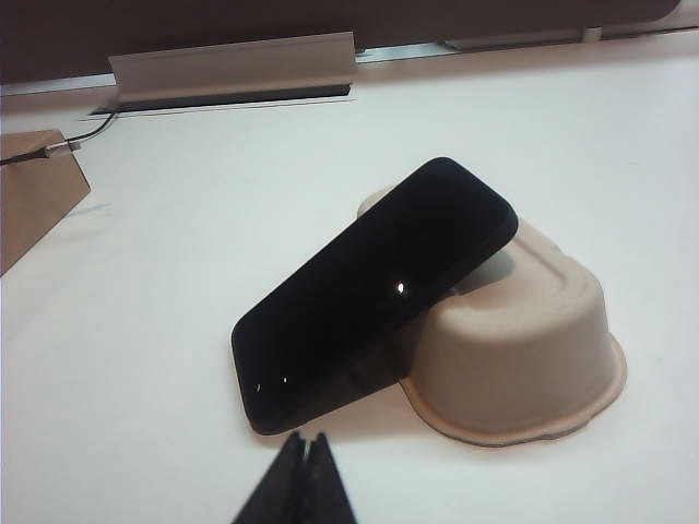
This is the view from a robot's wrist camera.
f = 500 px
**Question:** If the end effector travels 7 inches straight along where it's pointed, does it stop short of the beige pulp tray at pixel (519, 338)? Write 1 for yes and 0 for no.
**Answer:** 0

**Question:** Quick one: depth of the phone at pixel (371, 286) (inches)? Reply in plain English.
**Answer:** It's about 9.7 inches away.

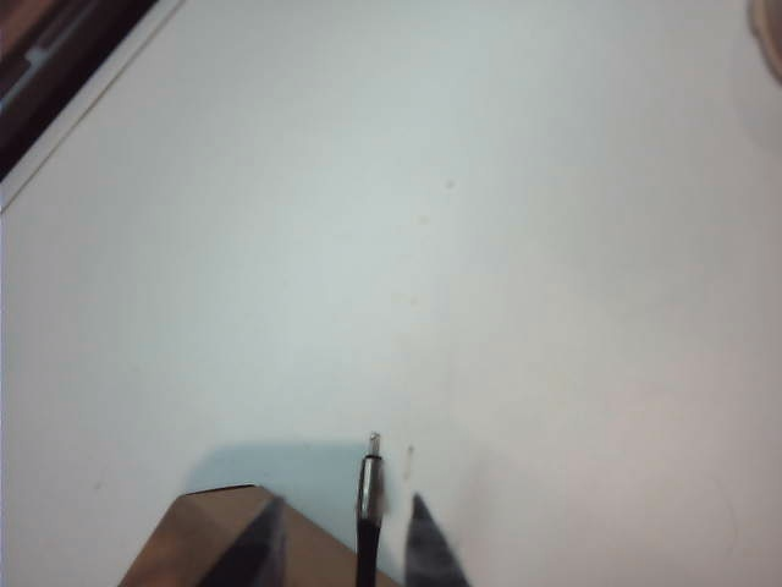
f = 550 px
**Question:** If the end effector travels 1 inch straight along where it's pointed, does it stop short of the cardboard box at pixel (209, 543)? Write 1 for yes and 0 for no.
**Answer:** 1

